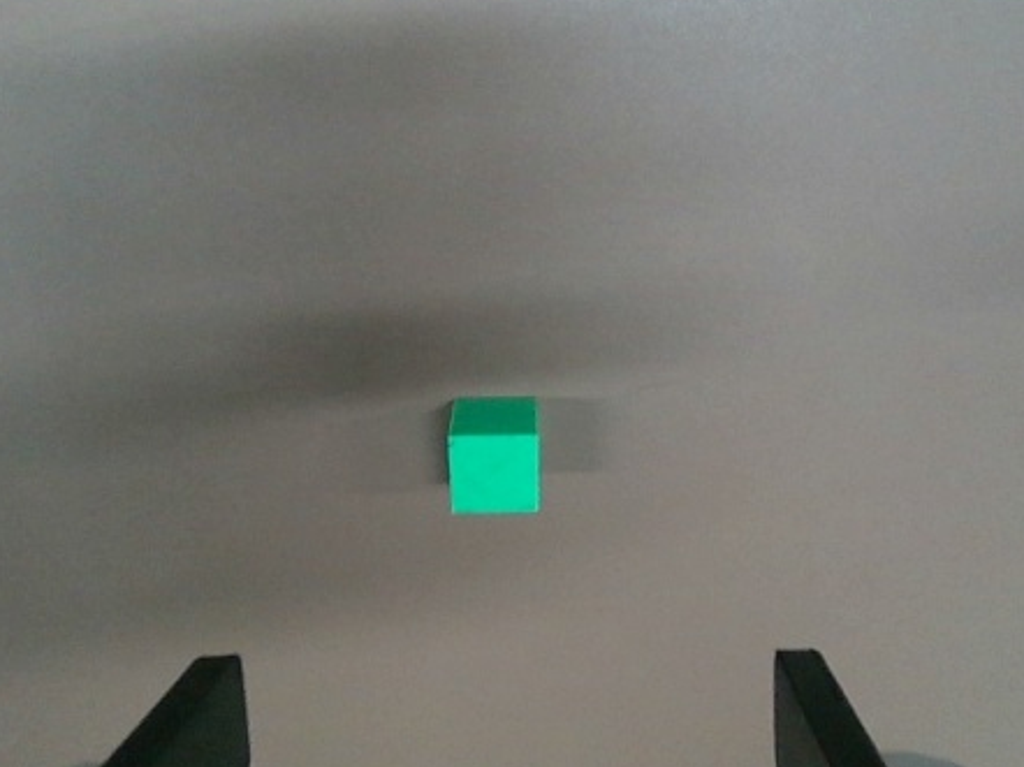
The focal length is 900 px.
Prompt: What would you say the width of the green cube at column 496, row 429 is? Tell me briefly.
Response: 35 mm

